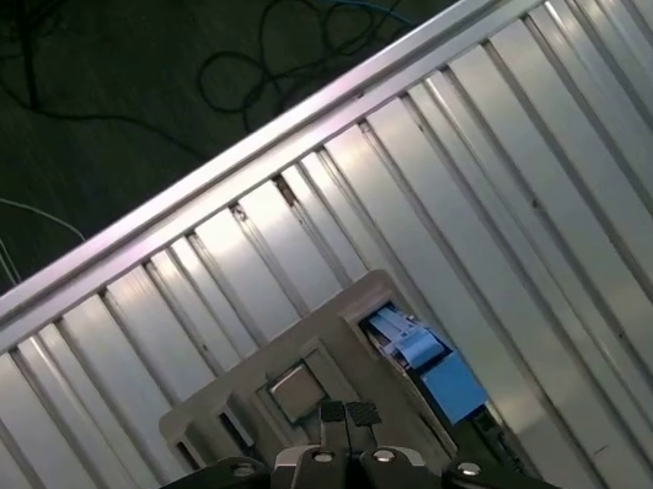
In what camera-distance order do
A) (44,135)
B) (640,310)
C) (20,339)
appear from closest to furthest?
(20,339) → (640,310) → (44,135)

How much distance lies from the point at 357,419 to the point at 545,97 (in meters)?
0.343

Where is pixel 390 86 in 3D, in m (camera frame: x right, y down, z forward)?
(0.050, -0.125, 0.385)

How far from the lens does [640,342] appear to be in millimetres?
393

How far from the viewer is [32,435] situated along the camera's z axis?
14.24 inches

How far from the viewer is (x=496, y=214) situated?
389 mm

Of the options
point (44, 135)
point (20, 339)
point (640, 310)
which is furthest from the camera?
point (44, 135)

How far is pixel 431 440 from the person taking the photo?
37.1cm

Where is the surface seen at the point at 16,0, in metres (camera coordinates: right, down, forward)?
(-0.690, -0.544, 1.047)

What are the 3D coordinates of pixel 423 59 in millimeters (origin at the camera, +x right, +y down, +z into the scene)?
(77, -147, 387)

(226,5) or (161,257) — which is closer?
(161,257)

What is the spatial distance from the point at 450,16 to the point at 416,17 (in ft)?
3.130

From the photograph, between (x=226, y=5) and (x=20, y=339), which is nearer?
(x=20, y=339)

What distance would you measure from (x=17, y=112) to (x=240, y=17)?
60.0 cm

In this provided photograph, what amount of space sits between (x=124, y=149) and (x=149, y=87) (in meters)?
0.165

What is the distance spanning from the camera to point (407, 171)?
0.385 meters

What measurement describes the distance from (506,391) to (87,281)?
1.098 feet

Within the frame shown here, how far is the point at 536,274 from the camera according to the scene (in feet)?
1.279

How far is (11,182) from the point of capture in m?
1.174

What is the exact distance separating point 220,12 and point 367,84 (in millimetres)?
982

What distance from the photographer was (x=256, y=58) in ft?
3.977

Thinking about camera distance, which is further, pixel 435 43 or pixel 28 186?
pixel 28 186

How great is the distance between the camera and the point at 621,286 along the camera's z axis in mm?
393
